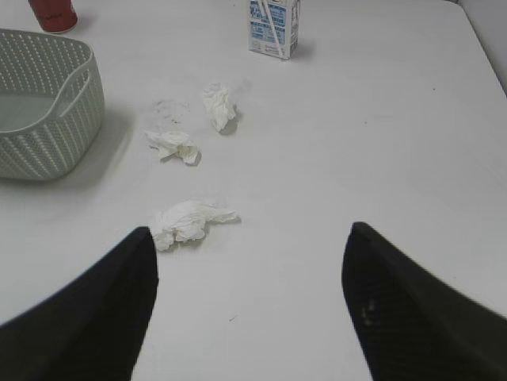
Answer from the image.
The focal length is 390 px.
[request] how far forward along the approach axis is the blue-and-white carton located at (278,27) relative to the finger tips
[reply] 0.437 meters
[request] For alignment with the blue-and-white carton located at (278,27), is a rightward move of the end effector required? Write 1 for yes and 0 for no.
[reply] 1
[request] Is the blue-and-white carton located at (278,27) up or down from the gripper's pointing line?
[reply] up
